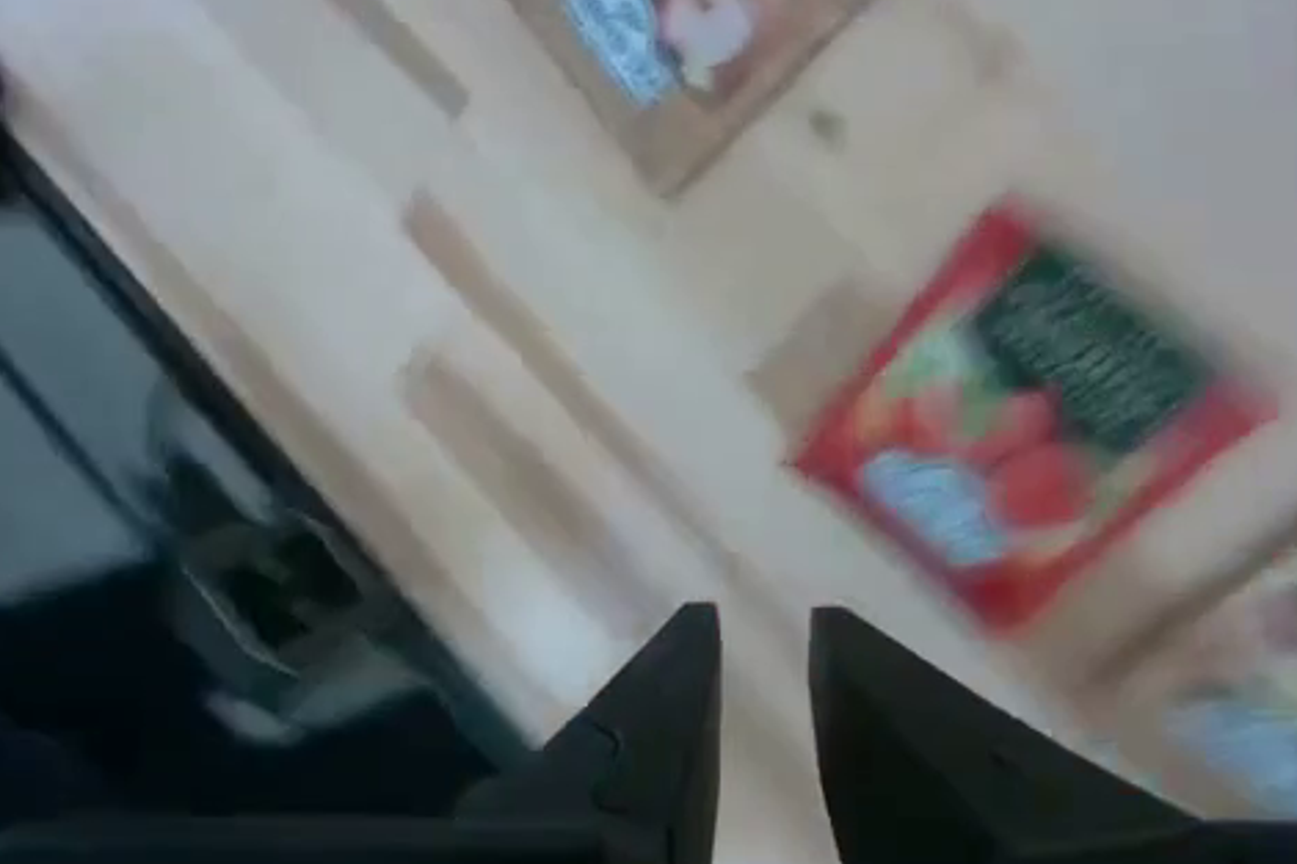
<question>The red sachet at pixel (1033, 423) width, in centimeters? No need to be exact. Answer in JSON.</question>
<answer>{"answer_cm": 6}</answer>
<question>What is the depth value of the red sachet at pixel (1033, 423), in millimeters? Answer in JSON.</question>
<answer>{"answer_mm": 186}</answer>
